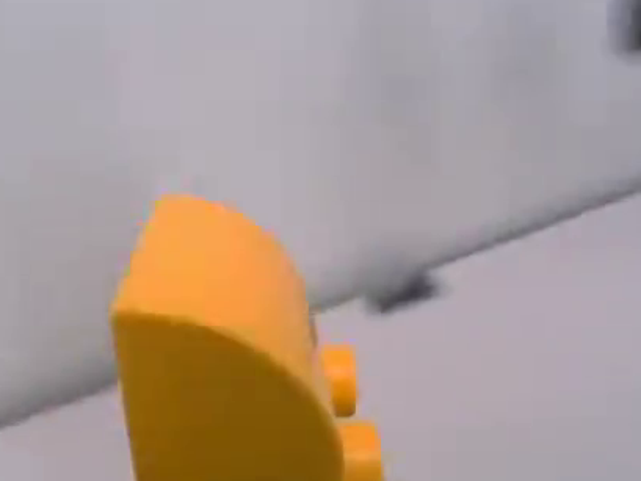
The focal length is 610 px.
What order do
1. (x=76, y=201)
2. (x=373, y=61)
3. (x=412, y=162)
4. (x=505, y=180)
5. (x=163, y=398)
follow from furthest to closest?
(x=505, y=180) > (x=412, y=162) > (x=373, y=61) > (x=76, y=201) > (x=163, y=398)

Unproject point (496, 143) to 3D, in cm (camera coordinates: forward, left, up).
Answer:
(53.3, -14.6, 8.1)

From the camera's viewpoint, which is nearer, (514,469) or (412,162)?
(514,469)

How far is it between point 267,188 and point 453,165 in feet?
0.550

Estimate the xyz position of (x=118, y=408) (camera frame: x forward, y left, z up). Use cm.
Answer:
(44.7, 15.4, -12.7)

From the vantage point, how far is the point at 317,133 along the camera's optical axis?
1.464 feet

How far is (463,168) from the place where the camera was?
53.2 centimetres

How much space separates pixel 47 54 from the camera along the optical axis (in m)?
0.334

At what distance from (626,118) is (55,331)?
20.82 inches

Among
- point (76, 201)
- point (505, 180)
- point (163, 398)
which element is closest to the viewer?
point (163, 398)

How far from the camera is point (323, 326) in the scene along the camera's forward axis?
508 mm

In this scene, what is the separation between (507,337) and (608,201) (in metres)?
0.243

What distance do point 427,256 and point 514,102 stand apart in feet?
0.499

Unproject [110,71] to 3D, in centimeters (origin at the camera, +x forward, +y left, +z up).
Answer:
(35.5, 12.3, 9.9)

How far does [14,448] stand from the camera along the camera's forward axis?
421 millimetres

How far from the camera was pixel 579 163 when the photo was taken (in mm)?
595

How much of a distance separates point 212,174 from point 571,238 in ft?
1.140

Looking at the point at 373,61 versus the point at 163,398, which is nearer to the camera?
the point at 163,398

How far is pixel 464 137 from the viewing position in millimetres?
512

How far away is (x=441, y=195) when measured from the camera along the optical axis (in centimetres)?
54.0

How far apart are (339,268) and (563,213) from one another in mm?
249

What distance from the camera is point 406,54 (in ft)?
1.447

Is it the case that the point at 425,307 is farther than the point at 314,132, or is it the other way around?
the point at 425,307
